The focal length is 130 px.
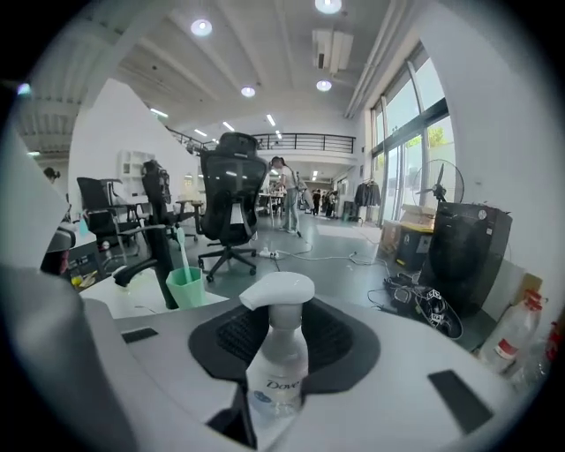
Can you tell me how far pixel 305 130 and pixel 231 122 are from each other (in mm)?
3744

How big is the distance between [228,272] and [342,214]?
5.35m

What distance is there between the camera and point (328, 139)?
208.95 inches

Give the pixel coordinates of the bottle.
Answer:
[278,357]

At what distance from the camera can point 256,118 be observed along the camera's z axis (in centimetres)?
538.7

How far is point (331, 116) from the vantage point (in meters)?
4.96

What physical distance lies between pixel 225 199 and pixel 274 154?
5.69 metres

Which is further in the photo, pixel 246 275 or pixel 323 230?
pixel 323 230

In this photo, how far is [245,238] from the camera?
114.8 cm

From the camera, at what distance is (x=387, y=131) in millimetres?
3122

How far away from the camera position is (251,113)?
17.170 feet

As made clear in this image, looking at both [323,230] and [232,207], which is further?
[323,230]

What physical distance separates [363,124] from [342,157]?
5.429 ft

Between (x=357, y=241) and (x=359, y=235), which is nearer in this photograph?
(x=357, y=241)

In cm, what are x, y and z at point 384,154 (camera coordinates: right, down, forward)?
(319.6, -243.0, 339.7)

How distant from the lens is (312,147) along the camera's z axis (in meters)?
5.50

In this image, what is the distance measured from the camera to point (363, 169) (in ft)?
14.88

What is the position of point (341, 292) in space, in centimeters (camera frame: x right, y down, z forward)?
(49.4, 56.1, 107.0)
